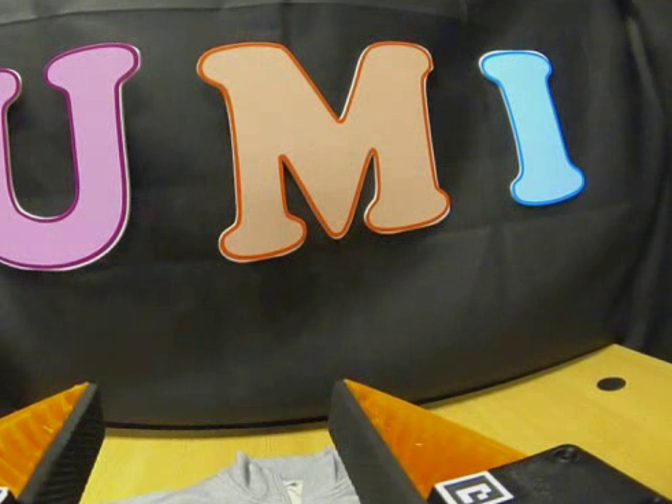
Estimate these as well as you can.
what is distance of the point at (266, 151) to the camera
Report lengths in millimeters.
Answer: 528 mm
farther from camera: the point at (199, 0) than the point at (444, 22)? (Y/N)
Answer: N
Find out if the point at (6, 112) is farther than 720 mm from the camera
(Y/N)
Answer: N
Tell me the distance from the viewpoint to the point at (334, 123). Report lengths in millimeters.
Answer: 550 mm
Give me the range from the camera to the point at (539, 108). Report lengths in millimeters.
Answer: 630 mm
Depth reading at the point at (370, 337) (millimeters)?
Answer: 610 mm
